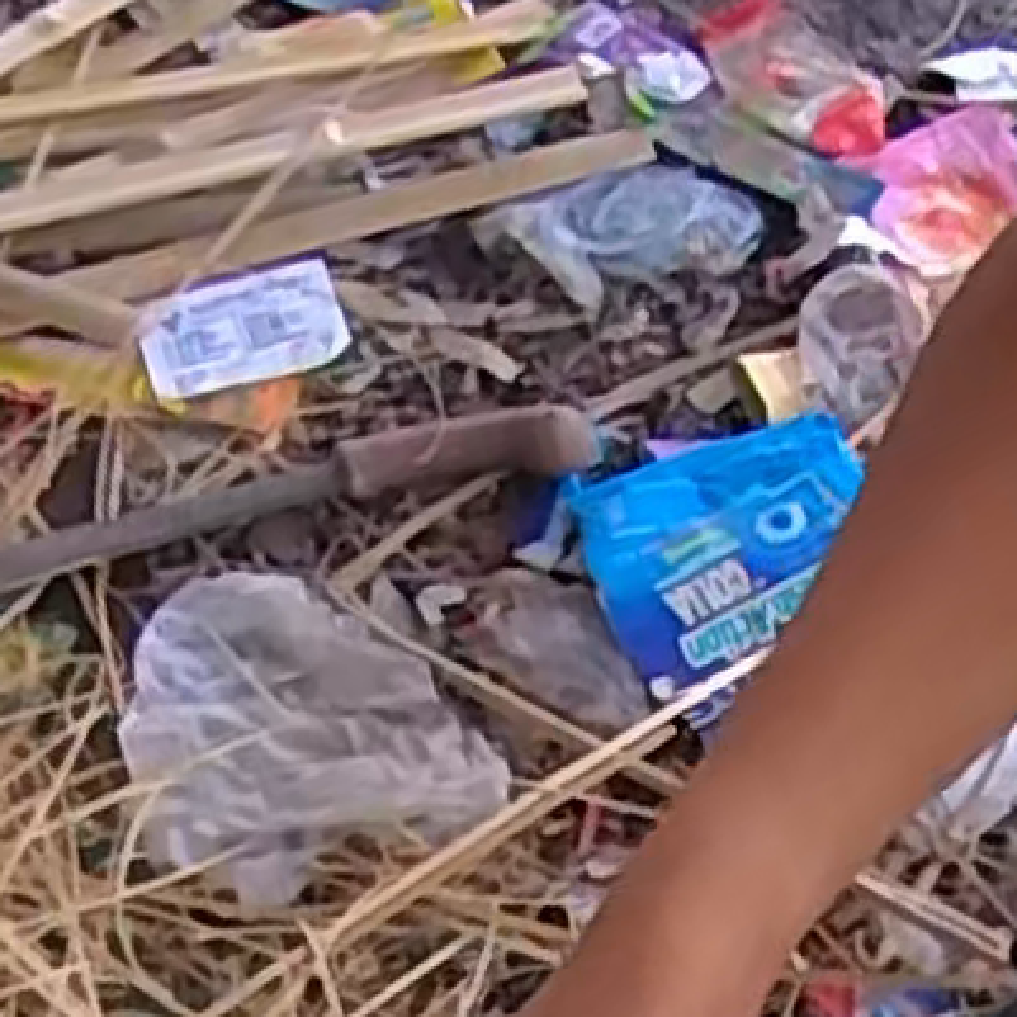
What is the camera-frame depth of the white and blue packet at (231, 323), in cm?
99.7
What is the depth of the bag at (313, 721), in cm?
83.1
